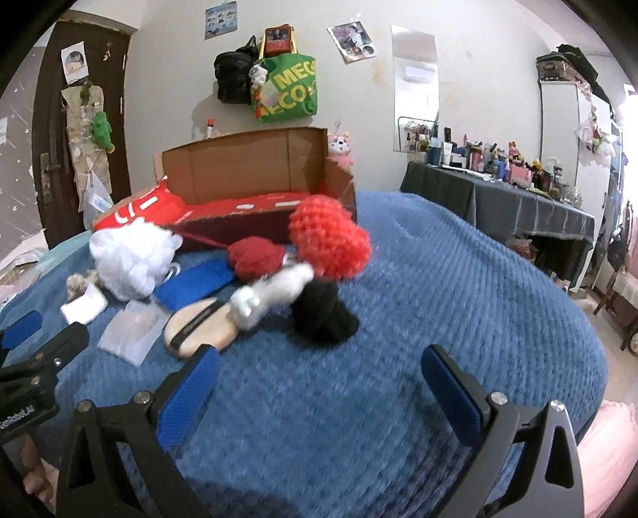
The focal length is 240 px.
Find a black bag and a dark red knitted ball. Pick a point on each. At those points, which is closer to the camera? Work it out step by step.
Black bag: pixel (229, 76), depth: about 82.1 cm
Dark red knitted ball: pixel (326, 238), depth: about 17.7 cm
Comparison: 17.7 < 82.1
Closer to the camera: dark red knitted ball
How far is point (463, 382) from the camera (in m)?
0.071
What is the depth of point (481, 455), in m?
0.039
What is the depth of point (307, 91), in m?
0.938
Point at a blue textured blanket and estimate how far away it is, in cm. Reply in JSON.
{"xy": [304, 430], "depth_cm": 9.1}
